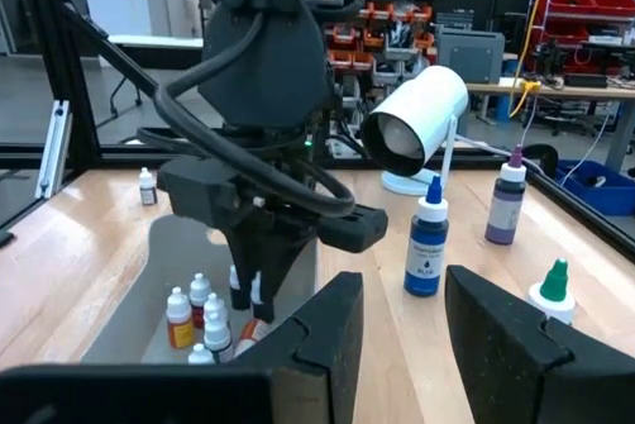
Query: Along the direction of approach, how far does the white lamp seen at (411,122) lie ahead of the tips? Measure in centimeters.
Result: Still 41.8 cm.
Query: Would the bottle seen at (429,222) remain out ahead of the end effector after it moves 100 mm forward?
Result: Yes.
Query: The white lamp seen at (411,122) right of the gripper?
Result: Yes.
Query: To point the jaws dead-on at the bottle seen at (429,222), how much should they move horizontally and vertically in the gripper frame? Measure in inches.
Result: Move the gripper 1.7 in right and 3.0 in down.
